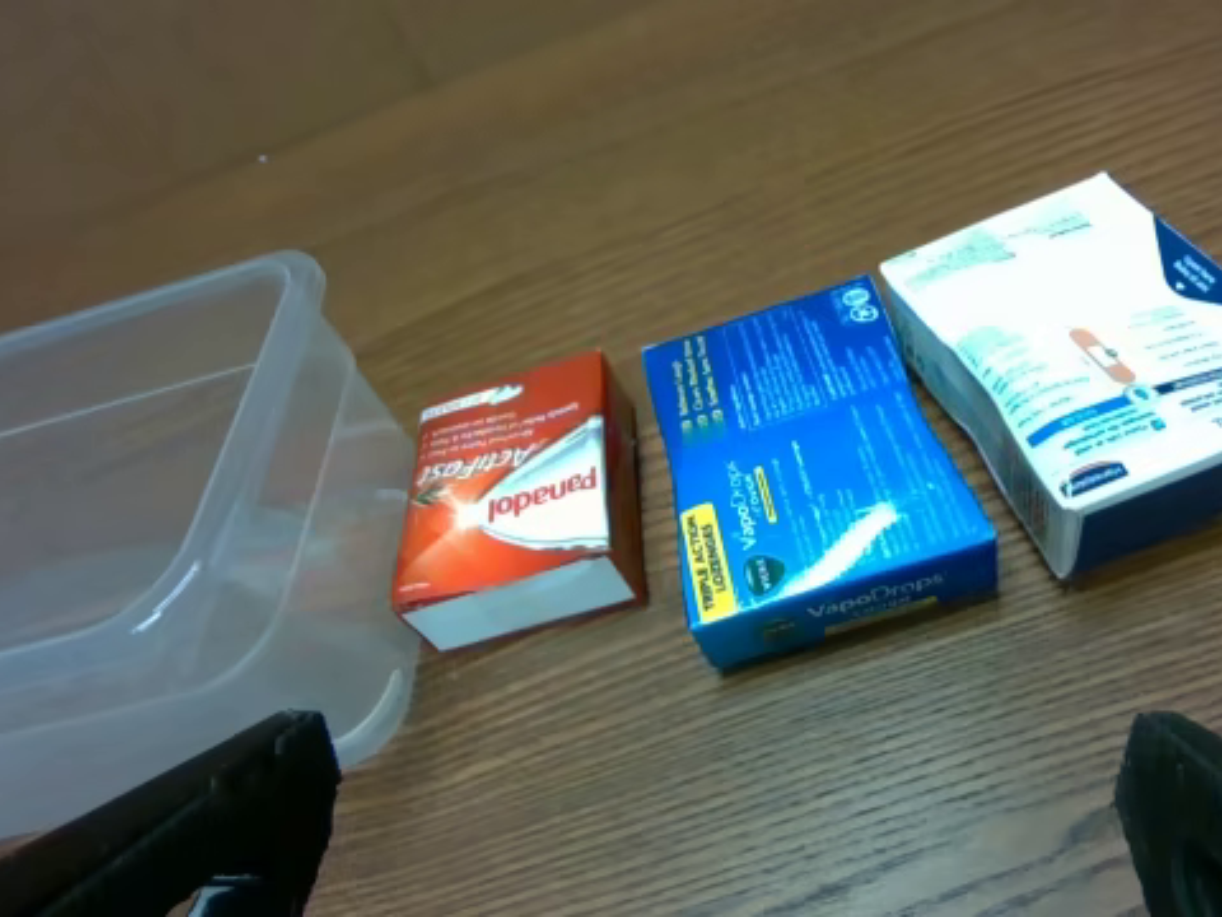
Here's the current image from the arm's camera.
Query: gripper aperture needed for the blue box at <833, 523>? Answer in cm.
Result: 7.4
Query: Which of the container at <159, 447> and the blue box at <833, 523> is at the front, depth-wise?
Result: blue box
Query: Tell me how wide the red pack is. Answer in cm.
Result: 7.5
